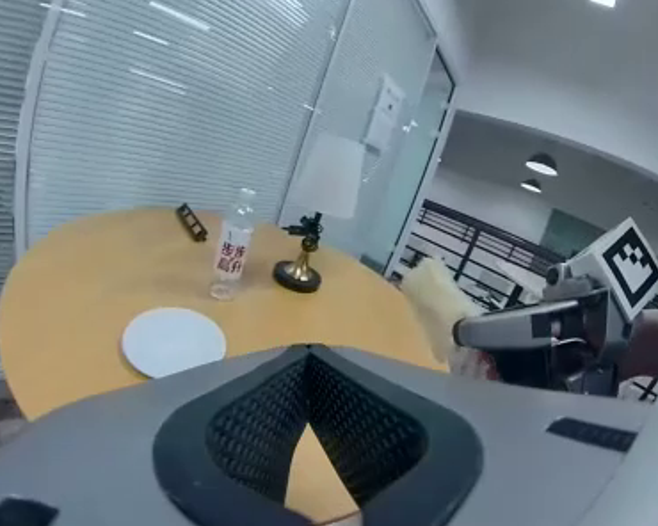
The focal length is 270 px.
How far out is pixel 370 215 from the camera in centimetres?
217.9

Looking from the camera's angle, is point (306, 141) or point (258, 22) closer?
point (258, 22)

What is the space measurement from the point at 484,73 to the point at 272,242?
3.08 m

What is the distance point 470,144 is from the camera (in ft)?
12.70

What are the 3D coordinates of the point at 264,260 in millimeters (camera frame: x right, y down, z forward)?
(-187, -5, 766)

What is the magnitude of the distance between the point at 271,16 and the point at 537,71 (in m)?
2.89

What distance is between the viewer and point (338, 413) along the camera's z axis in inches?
3.60

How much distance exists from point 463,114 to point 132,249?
3.31 m

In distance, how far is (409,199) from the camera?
2831 millimetres

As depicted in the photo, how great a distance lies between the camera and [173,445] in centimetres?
4.9

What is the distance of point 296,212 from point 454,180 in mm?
3930

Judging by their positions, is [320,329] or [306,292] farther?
[306,292]

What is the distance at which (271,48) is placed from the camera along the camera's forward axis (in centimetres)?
84.0

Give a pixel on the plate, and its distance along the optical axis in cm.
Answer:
[171,340], 37.2 cm

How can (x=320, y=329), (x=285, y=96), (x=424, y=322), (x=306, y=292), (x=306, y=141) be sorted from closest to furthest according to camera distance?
(x=424, y=322)
(x=320, y=329)
(x=306, y=292)
(x=285, y=96)
(x=306, y=141)

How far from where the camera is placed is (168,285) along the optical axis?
49.4 centimetres

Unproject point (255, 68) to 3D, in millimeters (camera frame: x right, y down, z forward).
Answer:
(-278, -746, 840)

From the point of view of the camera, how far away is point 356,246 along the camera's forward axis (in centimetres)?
222.1
